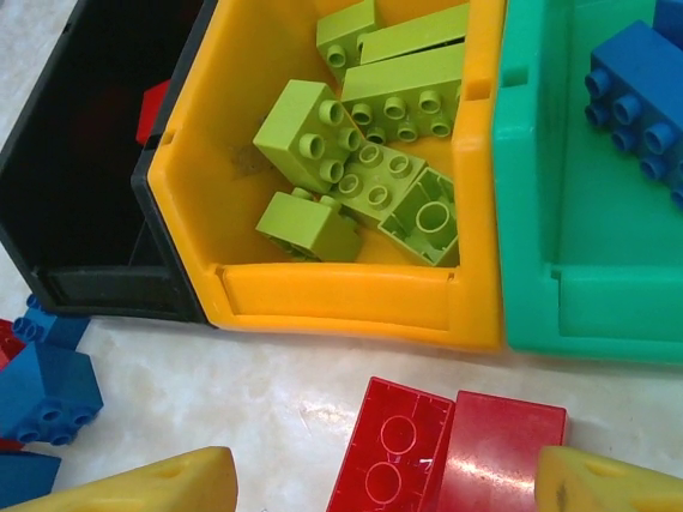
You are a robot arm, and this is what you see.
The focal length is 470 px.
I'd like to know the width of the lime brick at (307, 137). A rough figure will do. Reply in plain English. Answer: The lime brick at (307, 137) has a width of 36 millimetres.
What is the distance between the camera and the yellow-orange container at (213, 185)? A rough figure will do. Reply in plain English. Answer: The yellow-orange container at (213, 185) has a depth from the camera of 182 millimetres.
